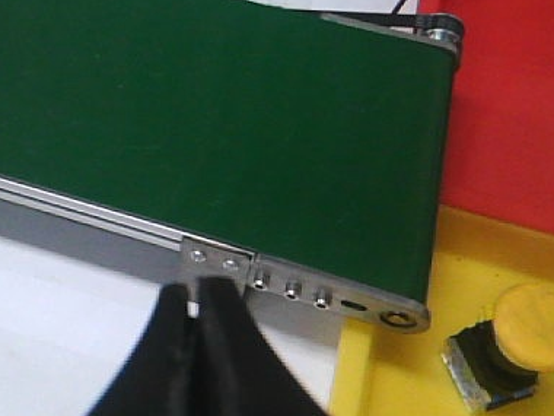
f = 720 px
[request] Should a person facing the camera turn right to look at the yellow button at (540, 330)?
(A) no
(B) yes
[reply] A
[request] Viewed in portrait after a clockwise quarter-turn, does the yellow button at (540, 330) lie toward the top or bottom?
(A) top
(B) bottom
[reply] B
